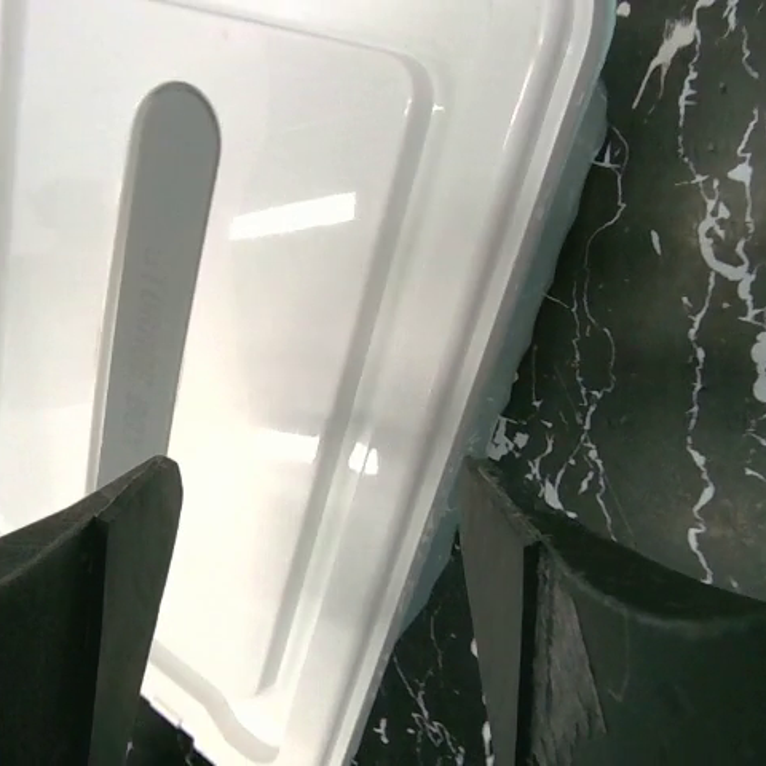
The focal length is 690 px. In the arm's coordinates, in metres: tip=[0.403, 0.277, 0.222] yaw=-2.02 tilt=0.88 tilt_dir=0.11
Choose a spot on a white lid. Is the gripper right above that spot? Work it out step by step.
White lid: pixel (398, 104)
Where the gripper would land: (409, 433)
Error right in the picture ≈ -0.002 m
Error up in the picture ≈ 0.083 m
Picture right, in the arm's axes = (cos(yaw), sin(yaw)) = (cos(-2.02), sin(-2.02)) = (-0.434, -0.901)
Picture up, in the arm's axes = (-sin(yaw), cos(yaw)) = (0.901, -0.434)
Move = error right × picture right + error up × picture up = -0.002 × (-0.434, -0.901) + 0.083 × (0.901, -0.434) = (0.076, -0.034) m
Goal = tip + move = (0.403, 0.277) + (0.076, -0.034) = (0.479, 0.243) m
Length of the move = √(0.076² + (-0.034)²) = 0.083 m
Lined up (within 0.02 m)? 0.083 ≥ 0.02, so no
